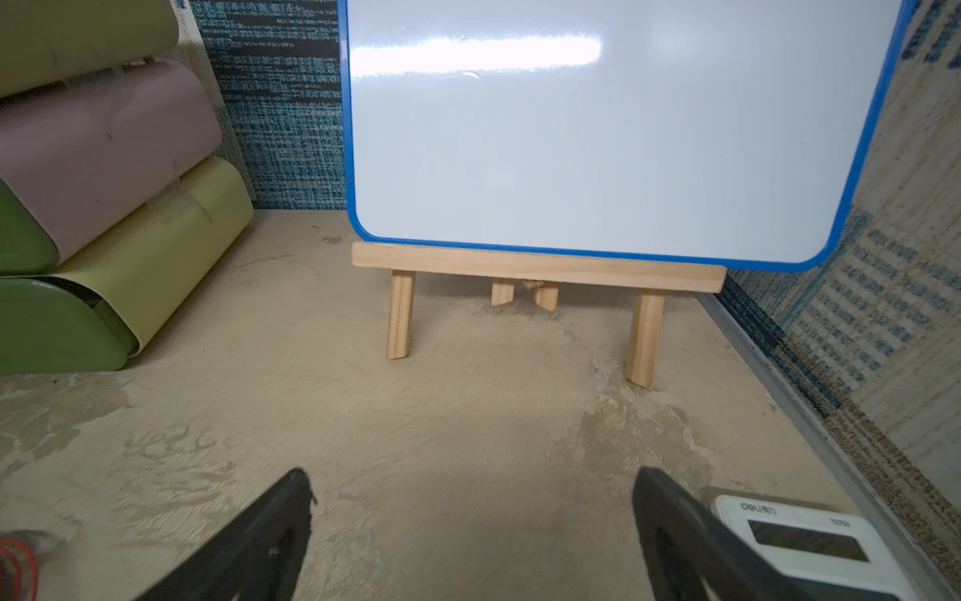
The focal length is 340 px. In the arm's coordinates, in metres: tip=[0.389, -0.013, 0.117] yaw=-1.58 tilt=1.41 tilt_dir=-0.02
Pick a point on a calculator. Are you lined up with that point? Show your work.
Calculator: pixel (801, 540)
Where the gripper would land if it went straight down: below the image
Error right in the image ≈ 0.168 m
Error up in the image ≈ 0.025 m
Image right, in the arm's axes = (cos(yaw), sin(yaw)) = (cos(-1.58), sin(-1.58)) = (-0.009, -1.000)
Image up, in the arm's axes = (-sin(yaw), cos(yaw)) = (1.000, -0.009)
Move = error right × image right + error up × image up = 0.168 × (-0.009, -1.000) + 0.025 × (1.000, -0.009) = (0.023, -0.168) m
New position = tip + move = (0.389, -0.013) + (0.023, -0.168) = (0.412, -0.181) m
Length of the move = √(0.023² + (-0.168)²) = 0.170 m
Lined up (within 0.02 m)? 0.170 ≥ 0.02, so no
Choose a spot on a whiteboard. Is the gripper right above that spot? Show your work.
Whiteboard: pixel (612, 130)
Where the gripper would land if it went straight down: below the image
Error right in the image ≈ 0.076 m
Error up in the image ≈ 0.164 m
Image right, in the arm's axes = (cos(yaw), sin(yaw)) = (cos(-1.58), sin(-1.58)) = (-0.009, -1.000)
Image up, in the arm's axes = (-sin(yaw), cos(yaw)) = (1.000, -0.009)
Move = error right × image right + error up × image up = 0.076 × (-0.009, -1.000) + 0.164 × (1.000, -0.009) = (0.163, -0.077) m
New position = tip + move = (0.389, -0.013) + (0.163, -0.077) = (0.552, -0.090) m
Length of the move = √(0.163² + (-0.077)²) = 0.180 m
Lined up (within 0.02 m)? 0.180 ≥ 0.02, so no
